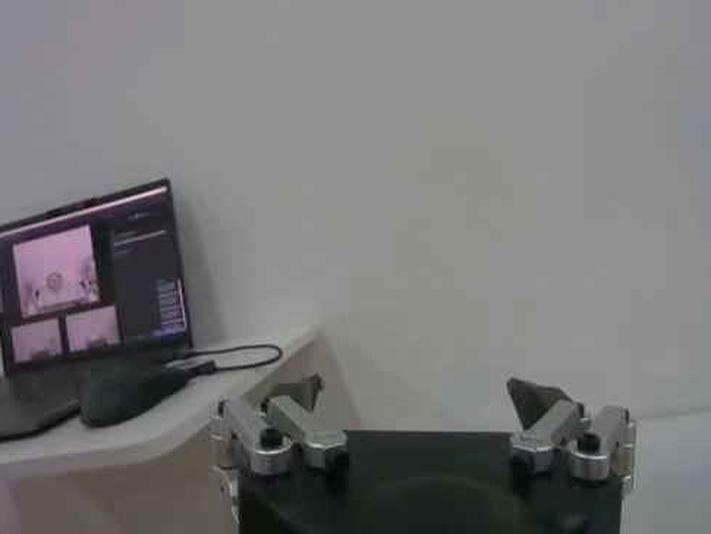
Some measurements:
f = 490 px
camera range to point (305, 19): 69.2 cm
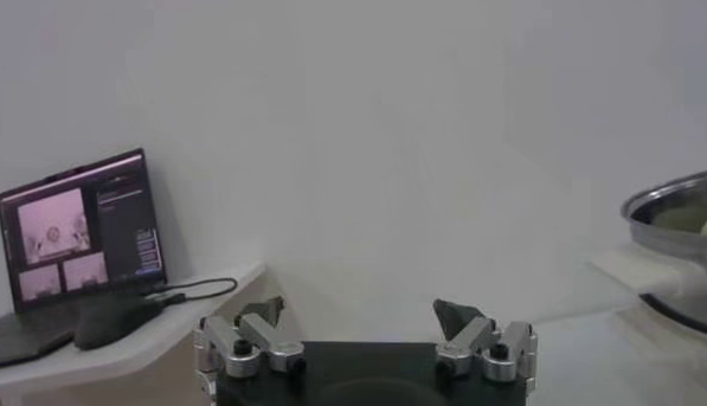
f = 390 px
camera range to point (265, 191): 70.2 cm
